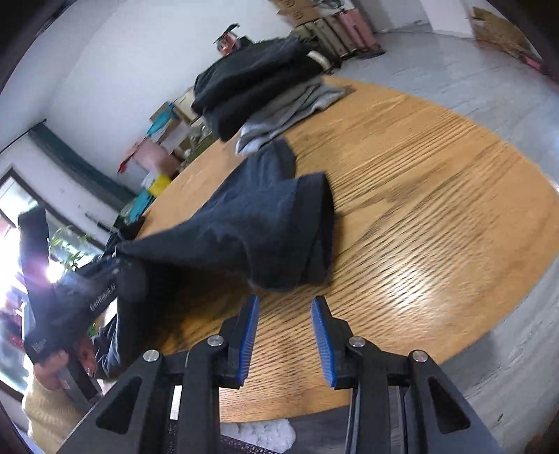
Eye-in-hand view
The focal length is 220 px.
Q: How much further from the camera does pixel [170, 143] appear to be than pixel [290, 139] in centimetres?
A: 165.2
Q: Does the camera see pixel [256, 177] from a shorter distance than pixel [128, 126]?
A: Yep
Q: Guess how far pixel [100, 283] is from the lens. Give it in centimetres.
A: 14.4
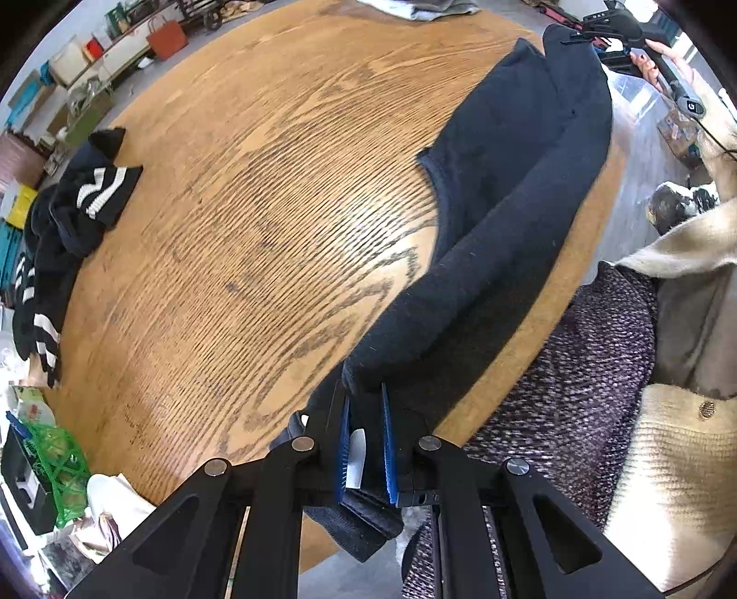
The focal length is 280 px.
Q: Guess how far pixel [189, 348] is from the lens. Give it in centimetres.
A: 21.8
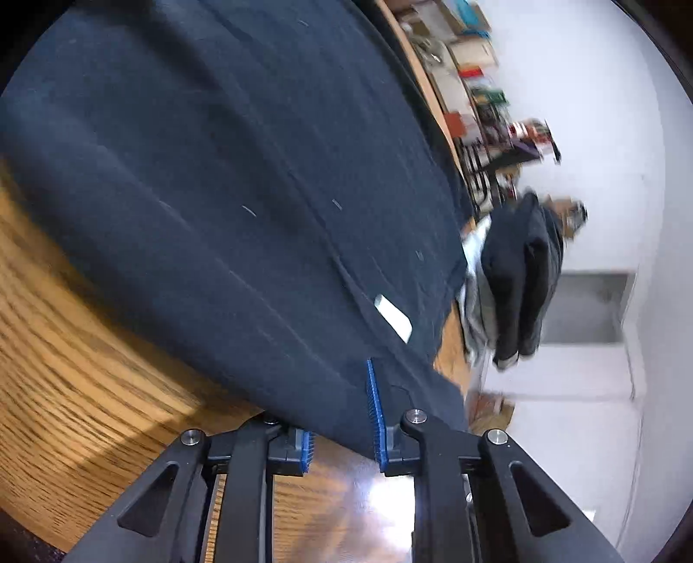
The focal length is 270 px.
Q: Guess how far pixel [312, 84] is from the lens. Give it in centimetres.
A: 10.9
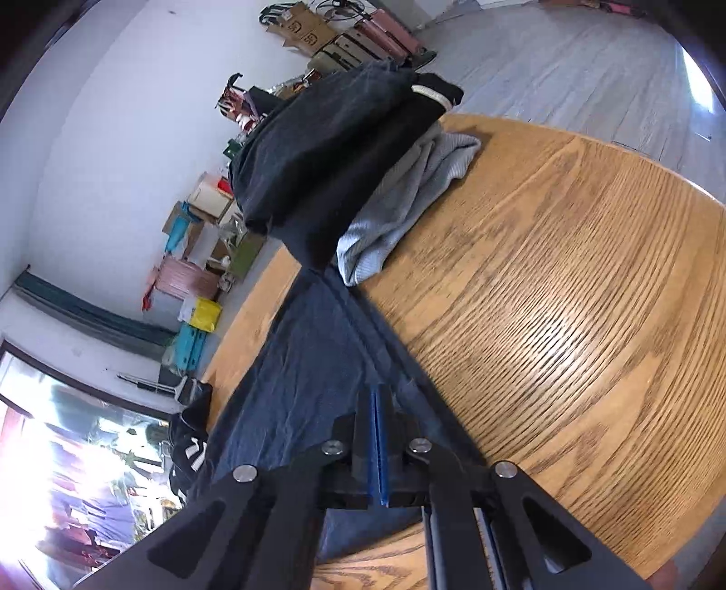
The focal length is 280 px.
Q: Guess how far pixel [176, 234] is from the lens. Give it in centimetres.
A: 185.6
